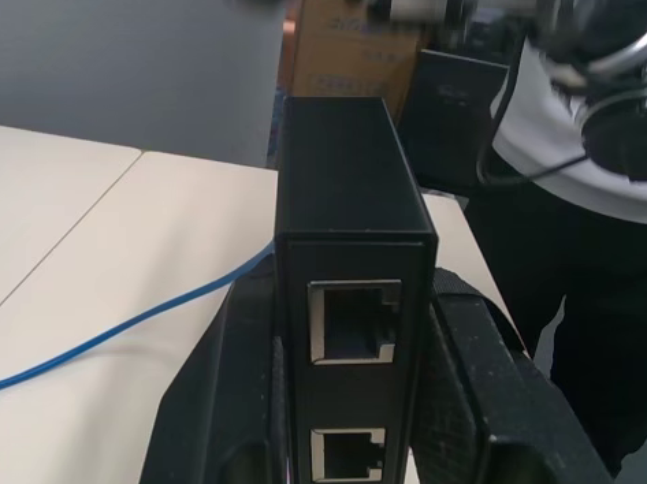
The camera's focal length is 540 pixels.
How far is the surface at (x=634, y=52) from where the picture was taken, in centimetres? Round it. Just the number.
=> 28
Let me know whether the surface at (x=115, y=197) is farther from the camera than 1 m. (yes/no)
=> No.
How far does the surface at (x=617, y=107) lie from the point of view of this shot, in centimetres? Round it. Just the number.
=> 30
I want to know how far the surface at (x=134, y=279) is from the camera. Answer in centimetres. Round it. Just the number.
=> 44
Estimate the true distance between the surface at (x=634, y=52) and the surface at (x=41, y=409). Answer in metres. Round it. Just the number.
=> 0.38
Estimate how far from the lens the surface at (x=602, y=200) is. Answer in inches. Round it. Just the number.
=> 25
